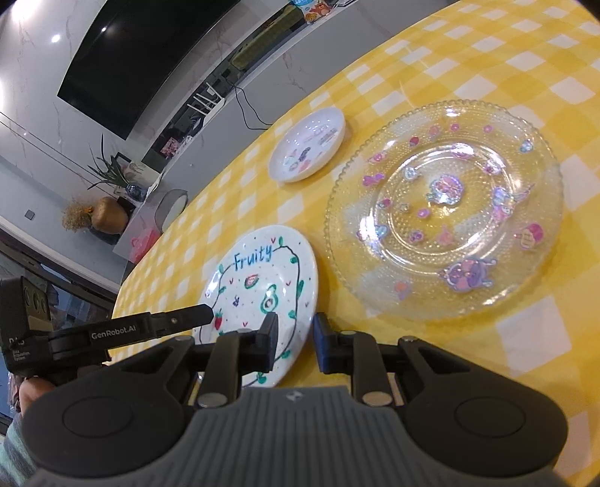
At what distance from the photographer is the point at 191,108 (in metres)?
1.558

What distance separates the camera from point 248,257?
0.245 metres

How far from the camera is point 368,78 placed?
0.270m

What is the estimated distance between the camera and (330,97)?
0.307m

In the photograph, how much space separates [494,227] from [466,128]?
0.076 metres

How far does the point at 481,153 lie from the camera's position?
5.35 inches

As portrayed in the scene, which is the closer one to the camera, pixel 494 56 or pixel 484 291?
pixel 484 291

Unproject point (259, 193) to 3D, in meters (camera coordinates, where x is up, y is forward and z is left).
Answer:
(0.066, 0.309, 0.041)

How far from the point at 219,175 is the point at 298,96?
3.876 ft

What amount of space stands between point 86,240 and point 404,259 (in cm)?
286.8

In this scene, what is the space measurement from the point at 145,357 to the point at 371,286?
12.4 centimetres

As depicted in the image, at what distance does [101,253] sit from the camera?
88.79 inches

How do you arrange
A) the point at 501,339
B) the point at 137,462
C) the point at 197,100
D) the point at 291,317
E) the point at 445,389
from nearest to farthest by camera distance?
the point at 137,462, the point at 445,389, the point at 501,339, the point at 291,317, the point at 197,100

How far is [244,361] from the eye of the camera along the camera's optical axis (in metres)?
0.092

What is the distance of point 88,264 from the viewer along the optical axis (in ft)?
7.010

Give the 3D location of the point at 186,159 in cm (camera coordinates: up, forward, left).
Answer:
(58.7, 161.7, 69.3)

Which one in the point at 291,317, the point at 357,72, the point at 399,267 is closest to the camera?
the point at 399,267

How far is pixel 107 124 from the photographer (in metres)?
1.446

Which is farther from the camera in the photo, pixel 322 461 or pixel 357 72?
pixel 357 72

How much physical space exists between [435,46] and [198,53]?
64.17 inches

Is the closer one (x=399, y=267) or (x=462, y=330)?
(x=462, y=330)

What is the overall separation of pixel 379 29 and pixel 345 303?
1538mm

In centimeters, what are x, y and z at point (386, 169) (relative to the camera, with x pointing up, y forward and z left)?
(5.8, 18.4, -6.3)
